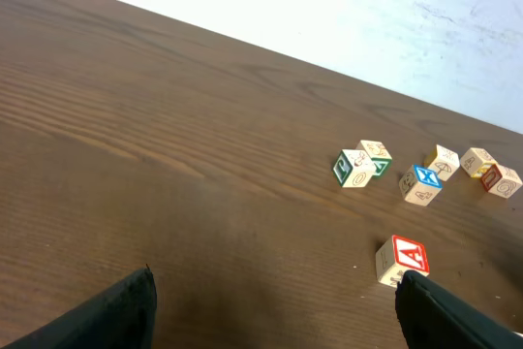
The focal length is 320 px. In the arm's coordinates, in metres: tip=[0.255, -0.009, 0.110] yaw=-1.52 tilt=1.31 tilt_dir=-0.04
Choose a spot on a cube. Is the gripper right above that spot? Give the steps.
Cube: pixel (442, 161)
Where the gripper would land: below the picture
Gap right in the picture ≈ 0.241 m
Gap up in the picture ≈ 0.250 m
Picture right, in the arm's axes = (cos(yaw), sin(yaw)) = (cos(-1.52), sin(-1.52)) = (0.051, -0.999)
Picture up, in the arm's axes = (-sin(yaw), cos(yaw)) = (0.999, 0.051)
Move = gap right × picture right + gap up × picture up = 0.241 × (0.051, -0.999) + 0.250 × (0.999, 0.051) = (0.262, -0.228) m
Goal = tip + move = (0.255, -0.009) + (0.262, -0.228) = (0.517, -0.237) m
Length of the move = √(0.262² + (-0.228)²) = 0.347 m
Lined up (within 0.02 m)? 0.347 ≥ 0.02, so no
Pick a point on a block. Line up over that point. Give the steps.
Block: pixel (401, 255)
Where the gripper would land: below the picture
Gap right in the picture ≈ 0.132 m
Gap up in the picture ≈ 0.094 m
Picture right, in the arm's axes = (cos(yaw), sin(yaw)) = (cos(-1.52), sin(-1.52)) = (0.051, -0.999)
Picture up, in the arm's axes = (-sin(yaw), cos(yaw)) = (0.999, 0.051)
Move = gap right × picture right + gap up × picture up = 0.132 × (0.051, -0.999) + 0.094 × (0.999, 0.051) = (0.101, -0.127) m
Goal = tip + move = (0.255, -0.009) + (0.101, -0.127) = (0.356, -0.136) m
Length of the move = √(0.101² + (-0.127)²) = 0.162 m
Lined up before moving (within 0.02 m)? 0.162 ≥ 0.02, so no
